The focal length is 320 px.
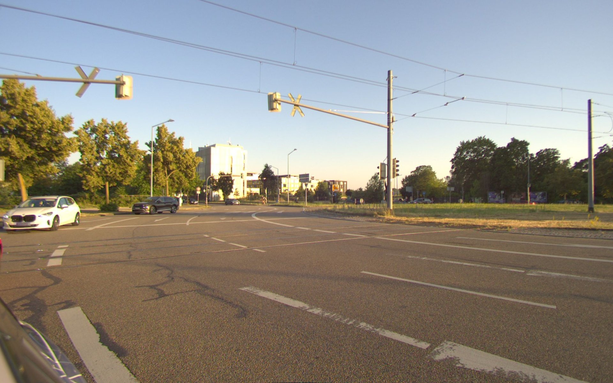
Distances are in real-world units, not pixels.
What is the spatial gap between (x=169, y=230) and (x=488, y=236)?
12707 mm

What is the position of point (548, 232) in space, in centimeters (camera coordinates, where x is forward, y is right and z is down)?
(1144, 888, 146)

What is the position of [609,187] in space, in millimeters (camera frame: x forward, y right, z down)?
(55848, 53864, -529)

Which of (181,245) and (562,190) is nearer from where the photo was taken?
(181,245)

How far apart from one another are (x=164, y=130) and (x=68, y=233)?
29806mm

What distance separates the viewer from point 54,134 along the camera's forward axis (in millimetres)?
21536

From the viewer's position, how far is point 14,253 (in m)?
8.72

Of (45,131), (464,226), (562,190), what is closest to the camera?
(464,226)

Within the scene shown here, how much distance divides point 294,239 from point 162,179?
32380mm

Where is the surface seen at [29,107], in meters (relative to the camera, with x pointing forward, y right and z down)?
(22.33, -19.07, -5.65)

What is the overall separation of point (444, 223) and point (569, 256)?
312 inches

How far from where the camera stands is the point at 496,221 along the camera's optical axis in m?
16.0

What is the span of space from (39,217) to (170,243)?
8208 millimetres

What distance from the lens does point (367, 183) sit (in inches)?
3110

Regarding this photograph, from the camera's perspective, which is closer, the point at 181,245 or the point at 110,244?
the point at 181,245

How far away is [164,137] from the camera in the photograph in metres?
40.1

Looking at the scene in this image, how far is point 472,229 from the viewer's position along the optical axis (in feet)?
41.2

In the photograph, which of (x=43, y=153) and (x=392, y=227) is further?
(x=43, y=153)

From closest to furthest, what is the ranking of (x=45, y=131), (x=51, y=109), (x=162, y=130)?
(x=45, y=131)
(x=51, y=109)
(x=162, y=130)

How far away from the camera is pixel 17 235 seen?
44.8 ft

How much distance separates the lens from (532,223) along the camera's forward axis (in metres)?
14.4

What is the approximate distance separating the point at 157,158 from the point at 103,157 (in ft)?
25.6

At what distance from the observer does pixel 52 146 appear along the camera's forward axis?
2132 cm
